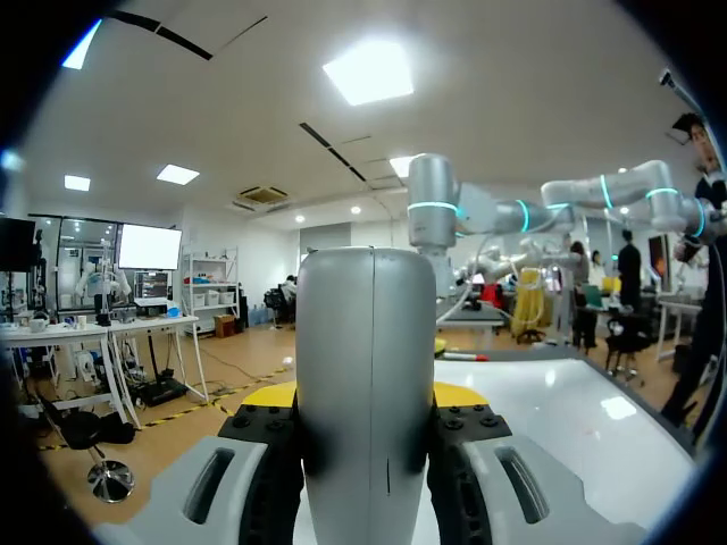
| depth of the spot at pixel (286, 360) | 274.0 centimeters |
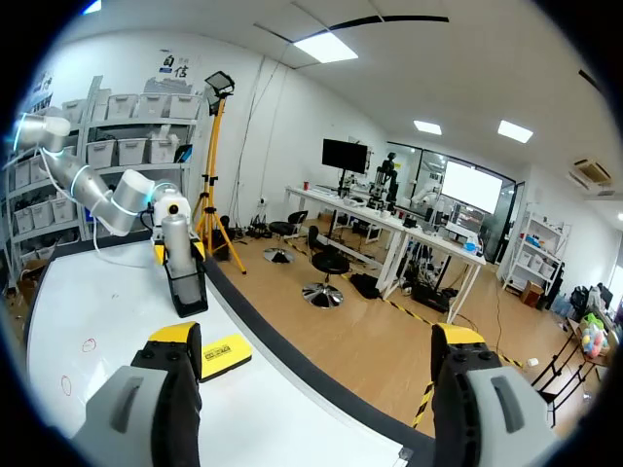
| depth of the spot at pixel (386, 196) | 375.1 centimeters |
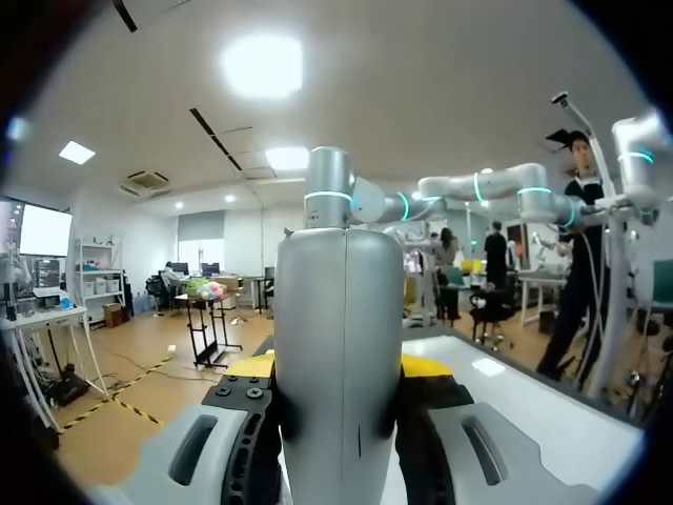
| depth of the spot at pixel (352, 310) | 7.1 centimeters |
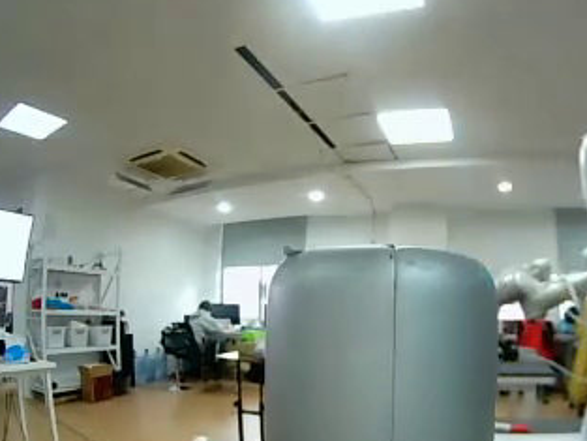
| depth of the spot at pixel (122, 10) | 197.9 centimeters |
